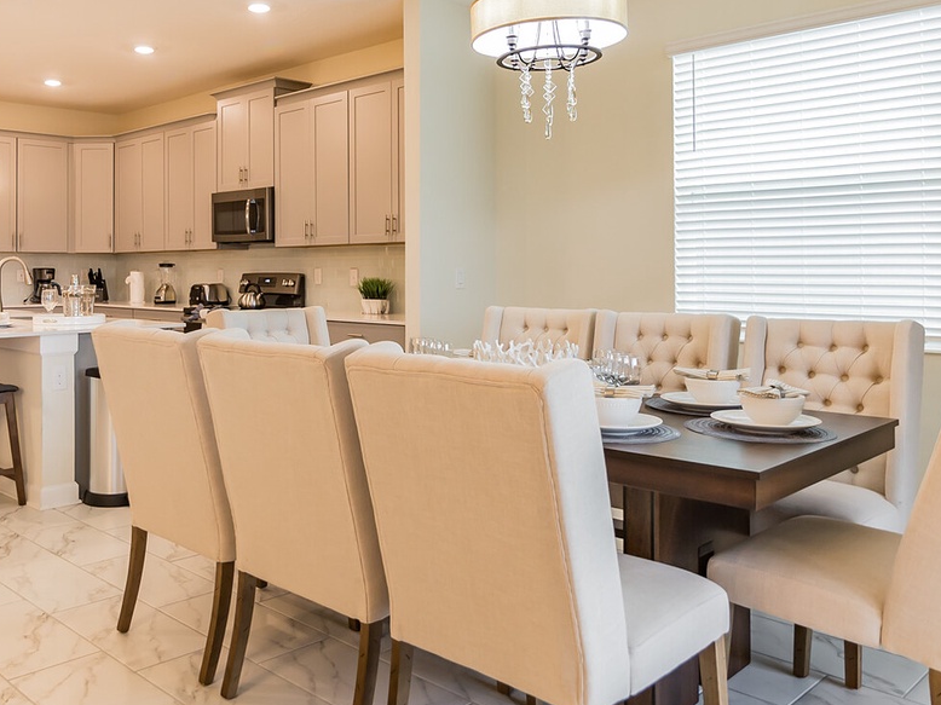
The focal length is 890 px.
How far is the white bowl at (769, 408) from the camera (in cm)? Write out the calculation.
Edge pixels: (742, 410), (802, 411)
Real size ≈ 14.8 cm
Size in pixels = √((802 - 742)² + (411 - 410)²) = 60 px
Depth = focal length × real size / size in pixels = 890 × 14.8 / 60 = 219.5 cm
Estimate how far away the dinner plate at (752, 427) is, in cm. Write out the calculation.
Edge pixels: (711, 418), (820, 426)
Real size ≈ 27.3 cm
Size in pixels = √((820 - 711)² + (426 - 418)²) = 109 px
Depth = focal length × real size / size in pixels = 890 × 27.3 / 109 = 222.9 cm
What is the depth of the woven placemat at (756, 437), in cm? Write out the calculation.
Edge pixels: (687, 428), (830, 437)
Real size ≈ 34.4 cm
Size in pixels = √((830 - 687)² + (437 - 428)²) = 143 px
Depth = focal length × real size / size in pixels = 890 × 34.4 / 143 = 214.1 cm
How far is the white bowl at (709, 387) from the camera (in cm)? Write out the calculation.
Edge pixels: (685, 387), (742, 383)
Real size ≈ 15.8 cm
Size in pixels = √((742 - 685)² + (387 - 383)²) = 57 px
Depth = focal length × real size / size in pixels = 890 × 15.8 / 57 = 246.7 cm
